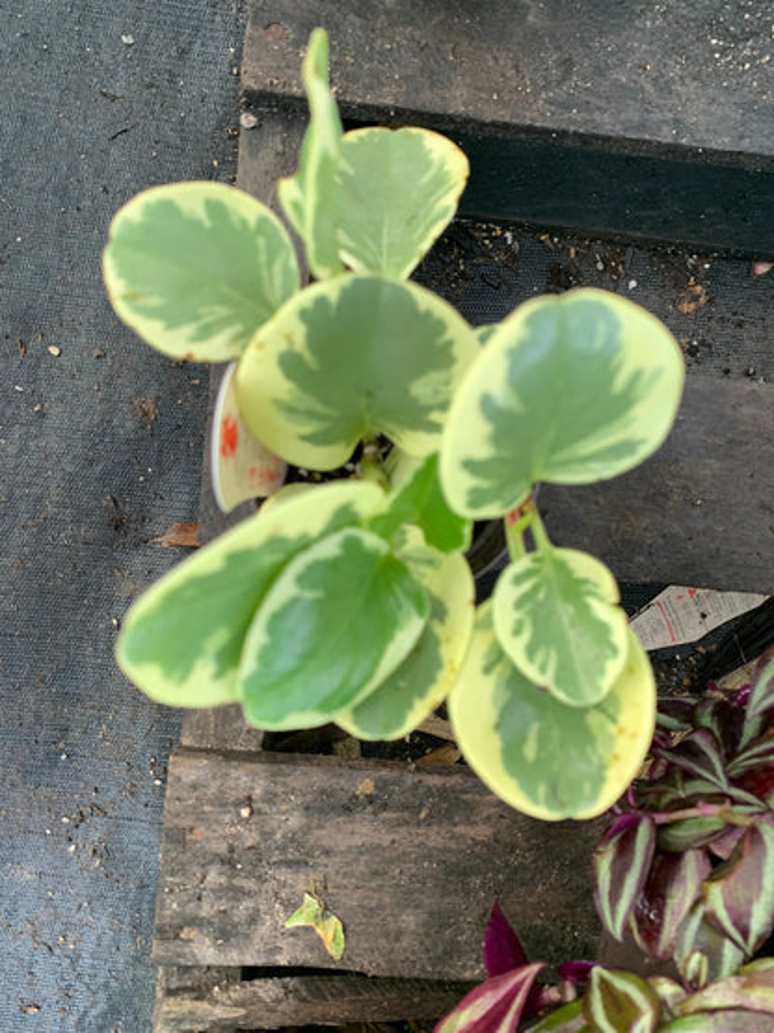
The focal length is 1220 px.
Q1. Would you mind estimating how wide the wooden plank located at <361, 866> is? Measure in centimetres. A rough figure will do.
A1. 9

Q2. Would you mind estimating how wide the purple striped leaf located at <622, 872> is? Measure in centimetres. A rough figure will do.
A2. 2

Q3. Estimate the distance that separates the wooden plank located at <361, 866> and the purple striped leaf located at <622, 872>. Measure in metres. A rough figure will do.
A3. 0.12

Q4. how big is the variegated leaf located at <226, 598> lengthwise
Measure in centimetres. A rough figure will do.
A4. 9

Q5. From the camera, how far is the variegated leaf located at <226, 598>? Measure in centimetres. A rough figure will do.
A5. 36

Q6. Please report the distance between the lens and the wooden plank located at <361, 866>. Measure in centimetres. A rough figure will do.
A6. 52

